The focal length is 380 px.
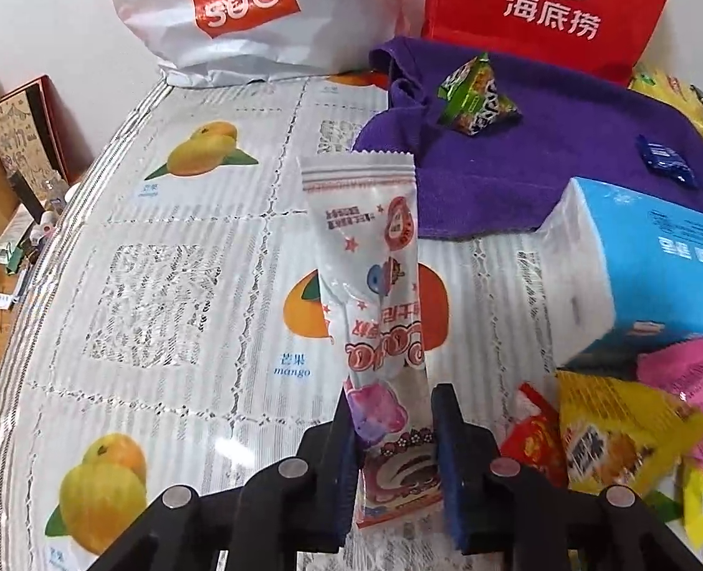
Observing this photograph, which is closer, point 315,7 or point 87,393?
point 87,393

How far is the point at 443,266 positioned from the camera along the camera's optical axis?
203 millimetres

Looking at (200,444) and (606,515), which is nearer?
(606,515)

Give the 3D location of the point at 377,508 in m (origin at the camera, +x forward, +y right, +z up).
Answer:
(0.112, 0.007, -0.074)

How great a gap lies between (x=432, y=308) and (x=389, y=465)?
0.099m

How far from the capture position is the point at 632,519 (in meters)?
0.049

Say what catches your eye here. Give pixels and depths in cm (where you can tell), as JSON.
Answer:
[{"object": "long white snack stick", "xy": [372, 289], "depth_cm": 9.0}, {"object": "blue tissue pack", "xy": [659, 270], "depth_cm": 13.0}, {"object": "purple towel", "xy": [559, 157], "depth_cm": 25.6}, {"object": "fruit-print tablecloth", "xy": [166, 263], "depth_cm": 20.6}, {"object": "yellow packet", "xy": [620, 432]}, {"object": "blue candy", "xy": [665, 161], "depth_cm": 24.2}]

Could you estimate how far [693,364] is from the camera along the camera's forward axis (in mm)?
119

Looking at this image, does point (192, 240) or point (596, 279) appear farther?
point (192, 240)

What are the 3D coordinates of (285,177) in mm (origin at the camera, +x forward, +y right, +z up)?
(242, -44, 70)

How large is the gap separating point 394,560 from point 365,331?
0.102 m

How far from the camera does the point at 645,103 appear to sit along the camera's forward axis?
11.41 inches

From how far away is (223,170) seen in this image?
24.9 centimetres

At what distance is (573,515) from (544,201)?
173 mm

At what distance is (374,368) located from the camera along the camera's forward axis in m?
0.095

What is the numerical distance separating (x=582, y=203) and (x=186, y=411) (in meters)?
0.211

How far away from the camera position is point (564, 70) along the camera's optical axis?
0.293 m

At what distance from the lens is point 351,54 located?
306mm
